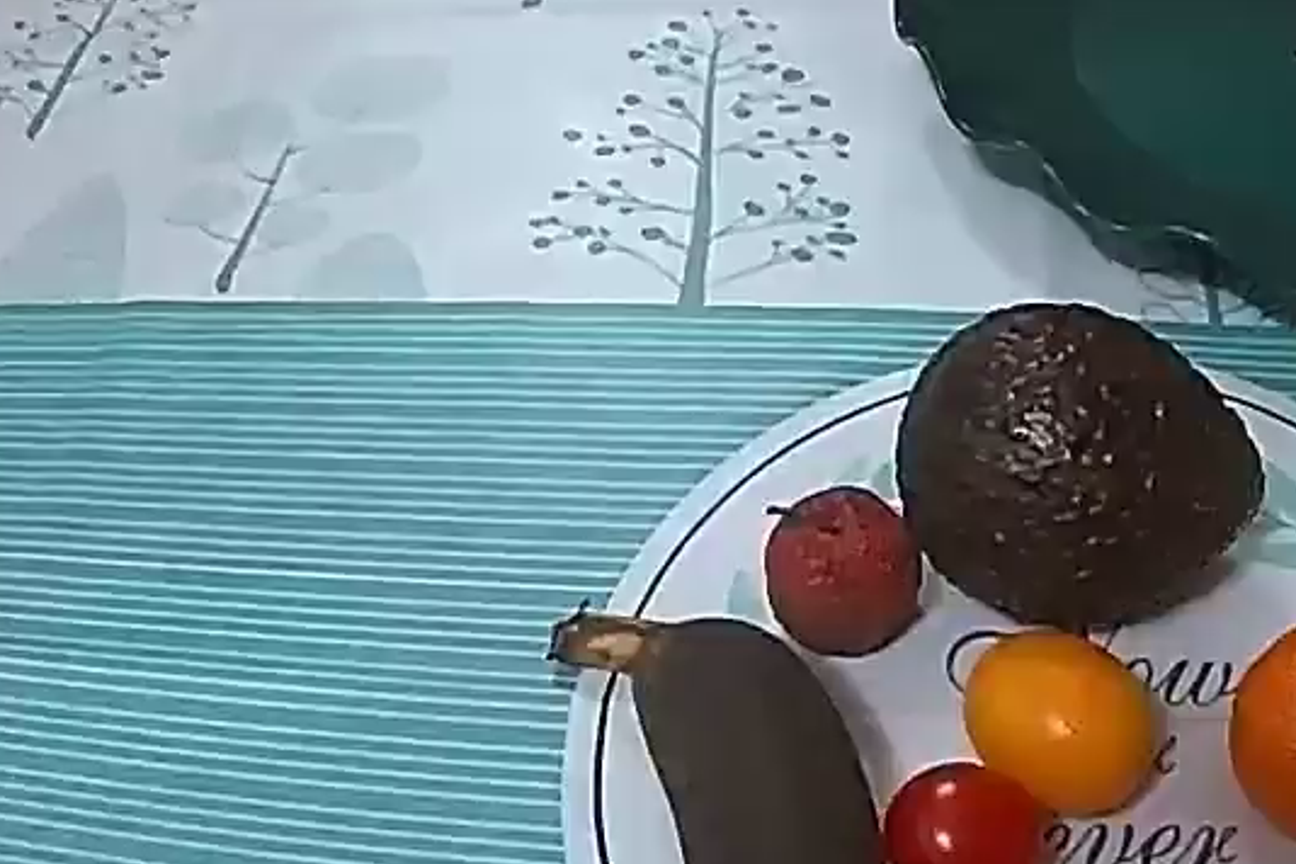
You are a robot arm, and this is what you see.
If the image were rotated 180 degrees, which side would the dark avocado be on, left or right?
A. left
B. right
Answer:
A. left
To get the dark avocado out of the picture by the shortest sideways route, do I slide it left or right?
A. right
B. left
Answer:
A. right
